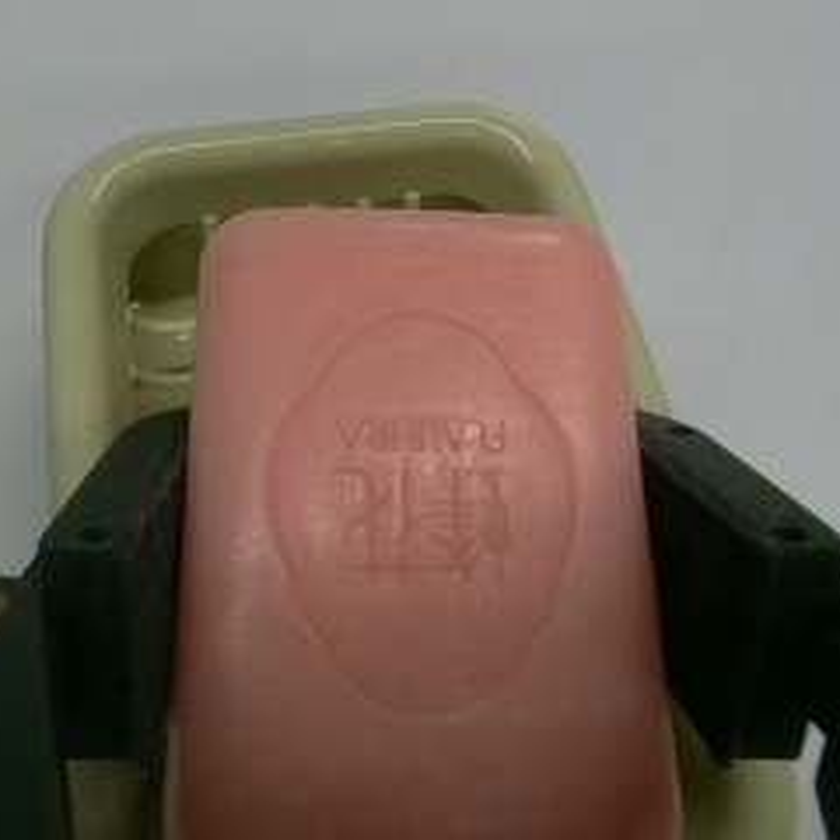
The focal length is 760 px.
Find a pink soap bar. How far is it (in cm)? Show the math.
Location: (421, 691)
Edge pixels: (187, 525), (642, 525)
Size in the image = 642 - 187 = 455 px
Real size: about 4.7 cm
Distance = focal length * real size / size in the image = 760 * 4.7 / 455 = 7.9 cm
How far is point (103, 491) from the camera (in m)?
0.076
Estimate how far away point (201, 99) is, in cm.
16.5
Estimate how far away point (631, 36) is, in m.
0.177
